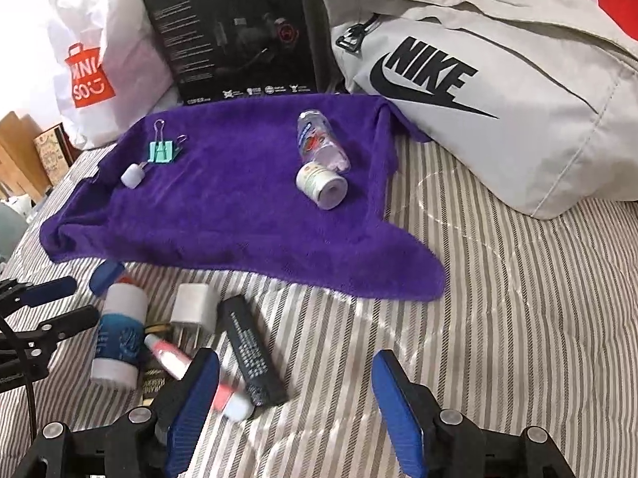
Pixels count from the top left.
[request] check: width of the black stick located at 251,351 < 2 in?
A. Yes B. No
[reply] A.
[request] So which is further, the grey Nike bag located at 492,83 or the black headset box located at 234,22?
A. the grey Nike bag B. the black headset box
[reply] B.
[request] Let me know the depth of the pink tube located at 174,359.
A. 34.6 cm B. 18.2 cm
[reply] B.
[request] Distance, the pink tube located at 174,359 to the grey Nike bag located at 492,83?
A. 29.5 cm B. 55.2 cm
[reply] A.
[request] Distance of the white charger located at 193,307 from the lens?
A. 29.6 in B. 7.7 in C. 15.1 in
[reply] B.
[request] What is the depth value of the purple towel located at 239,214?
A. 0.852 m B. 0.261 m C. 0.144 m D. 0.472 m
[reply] B.
